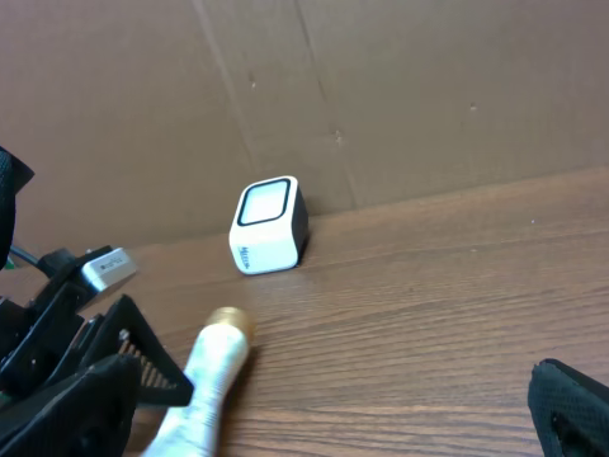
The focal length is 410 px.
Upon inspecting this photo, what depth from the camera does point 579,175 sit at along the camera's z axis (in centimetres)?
52.4

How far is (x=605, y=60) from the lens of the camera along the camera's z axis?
478 mm

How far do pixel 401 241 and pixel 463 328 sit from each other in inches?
7.31

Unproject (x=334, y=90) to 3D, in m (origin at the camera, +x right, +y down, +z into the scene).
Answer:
(0.045, -0.201, 0.596)

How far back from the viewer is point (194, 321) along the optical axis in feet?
1.671

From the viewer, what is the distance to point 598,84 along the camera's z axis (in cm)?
49.3

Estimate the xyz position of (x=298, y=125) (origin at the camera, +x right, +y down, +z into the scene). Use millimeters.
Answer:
(-7, -160, 638)

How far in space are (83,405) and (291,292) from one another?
0.421 metres

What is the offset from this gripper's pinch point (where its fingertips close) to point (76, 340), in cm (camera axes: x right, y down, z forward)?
(-13.2, 2.7, 14.1)

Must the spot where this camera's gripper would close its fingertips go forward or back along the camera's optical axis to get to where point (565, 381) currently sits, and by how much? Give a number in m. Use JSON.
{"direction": "back", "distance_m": 0.017}

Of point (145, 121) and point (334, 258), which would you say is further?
point (145, 121)

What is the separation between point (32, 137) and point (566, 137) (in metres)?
0.919

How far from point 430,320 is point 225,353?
186 mm

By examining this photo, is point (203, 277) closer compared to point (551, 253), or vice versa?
point (551, 253)

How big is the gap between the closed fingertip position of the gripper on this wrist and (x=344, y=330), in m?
0.315

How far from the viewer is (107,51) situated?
675 millimetres

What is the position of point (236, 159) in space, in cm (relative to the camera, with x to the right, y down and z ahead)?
(-11.2, -11.6, 69.9)

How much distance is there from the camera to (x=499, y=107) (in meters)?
0.541

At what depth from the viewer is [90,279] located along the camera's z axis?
29.5 centimetres

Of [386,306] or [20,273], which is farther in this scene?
[20,273]

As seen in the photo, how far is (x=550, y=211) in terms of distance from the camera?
0.471 m

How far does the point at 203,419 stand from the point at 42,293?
0.139 m

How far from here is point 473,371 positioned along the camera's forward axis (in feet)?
1.006

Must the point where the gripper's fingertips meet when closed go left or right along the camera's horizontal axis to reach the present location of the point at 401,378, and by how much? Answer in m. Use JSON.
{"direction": "right", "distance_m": 0.071}

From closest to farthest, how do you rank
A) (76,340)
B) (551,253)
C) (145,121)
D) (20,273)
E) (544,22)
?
(76,340)
(551,253)
(544,22)
(145,121)
(20,273)

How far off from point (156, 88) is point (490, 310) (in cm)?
59.7

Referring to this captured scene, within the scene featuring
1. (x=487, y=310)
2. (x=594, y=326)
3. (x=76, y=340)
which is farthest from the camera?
(x=487, y=310)
